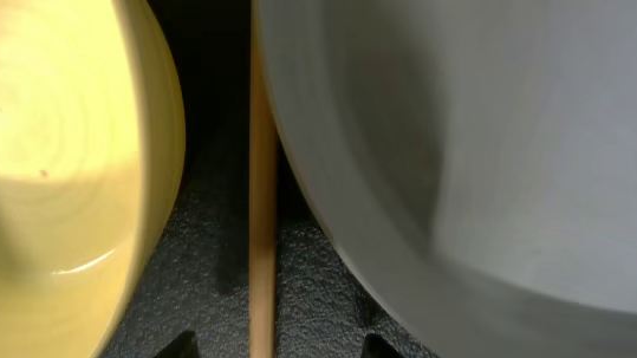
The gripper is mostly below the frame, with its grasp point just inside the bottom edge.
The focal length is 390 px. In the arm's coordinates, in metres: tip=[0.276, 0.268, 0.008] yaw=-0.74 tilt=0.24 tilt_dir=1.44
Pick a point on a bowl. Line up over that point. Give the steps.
Bowl: pixel (41, 122)
Where the gripper would land: (279, 323)
Gap right in the picture ≈ -0.065 m
Gap up in the picture ≈ 0.055 m
Picture right, in the arm's axes = (cos(yaw), sin(yaw)) = (cos(-0.74), sin(-0.74)) = (0.738, -0.674)
Picture up, in the arm's axes = (-sin(yaw), cos(yaw)) = (0.674, 0.738)
Move = gap right · picture right + gap up · picture up = -0.065 · (0.738, -0.674) + 0.055 · (0.674, 0.738) = (-0.011, 0.084) m
New position = tip + move = (0.276, 0.268) + (-0.011, 0.084) = (0.265, 0.352) m
Length of the move = √((-0.011)² + 0.084²) = 0.085 m
Already lined up (within 0.02 m)? 0.085 ≥ 0.02, so no
